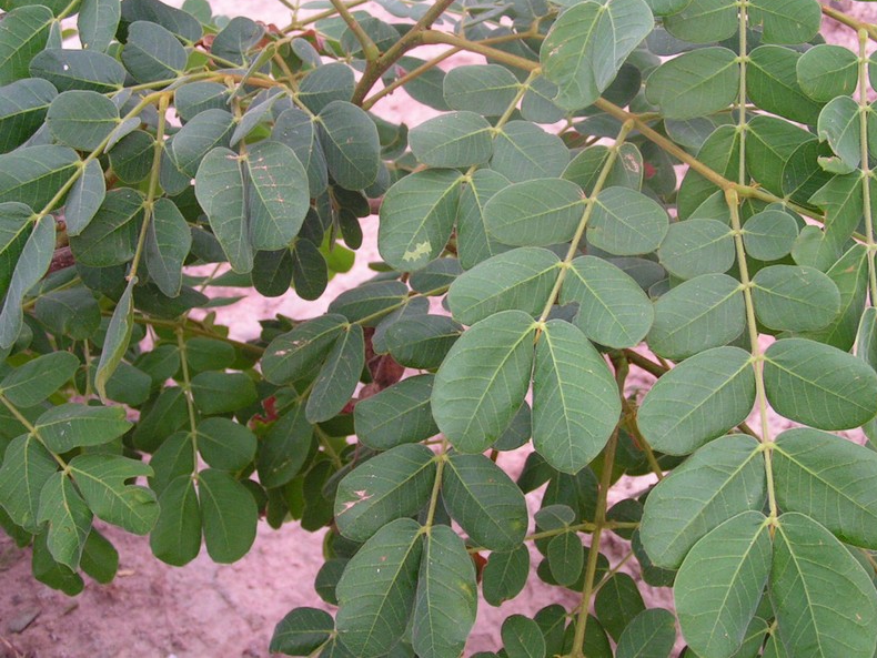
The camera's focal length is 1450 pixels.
What's the distance to the green leaflet seen at (571, 398) from the camera position?
(a) 0.413 meters
(b) 0.190 meters
=> a
Tell me how far it is between the green leaflet seen at (571, 398) and the surface at (511, 243).
(a) 0.072 meters
(b) 0.229 meters
(c) 0.128 meters
=> a
I'd like the distance from the camera to the surface at (511, 243).
(a) 0.910 meters
(b) 0.467 meters
(c) 3.463 meters
(d) 1.776 meters
=> b
How far would I have to move to get from the surface at (490, 517) to the surface at (21, 54) in a straight line?
(a) 0.245 meters
(b) 0.938 meters
(c) 0.479 meters
=> a
